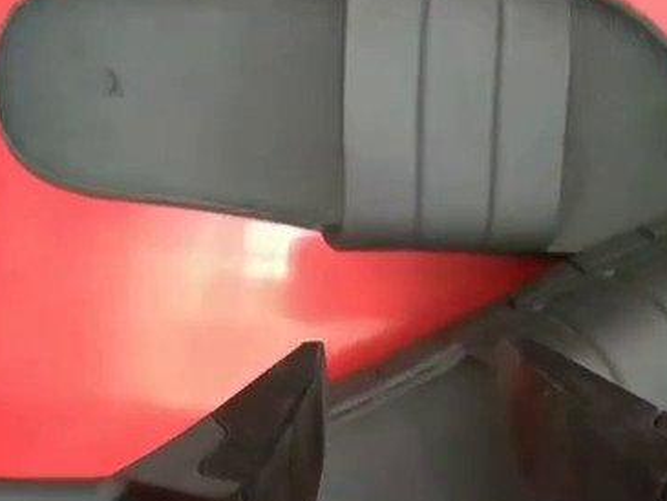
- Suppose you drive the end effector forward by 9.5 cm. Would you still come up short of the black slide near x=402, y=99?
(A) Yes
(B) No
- (B)
